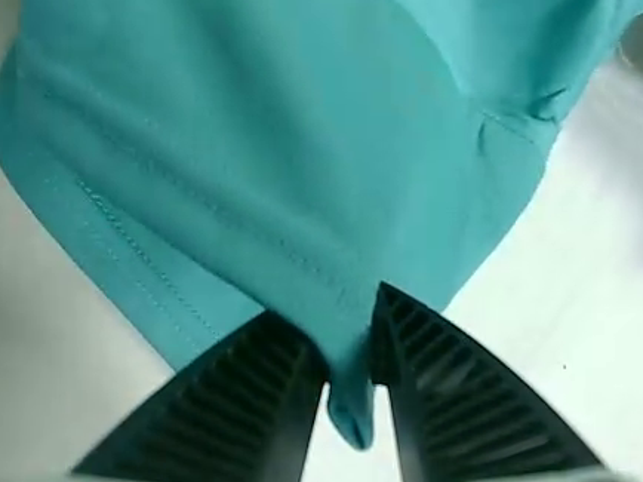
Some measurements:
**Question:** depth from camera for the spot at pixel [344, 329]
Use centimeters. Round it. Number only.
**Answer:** 12

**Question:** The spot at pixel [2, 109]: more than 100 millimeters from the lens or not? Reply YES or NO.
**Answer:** YES

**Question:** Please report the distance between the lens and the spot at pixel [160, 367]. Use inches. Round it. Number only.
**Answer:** 8

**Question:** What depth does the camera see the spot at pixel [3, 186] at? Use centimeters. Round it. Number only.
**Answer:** 20

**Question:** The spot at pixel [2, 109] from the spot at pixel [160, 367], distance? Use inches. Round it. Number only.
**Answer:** 3

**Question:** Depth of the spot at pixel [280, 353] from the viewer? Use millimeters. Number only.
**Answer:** 113

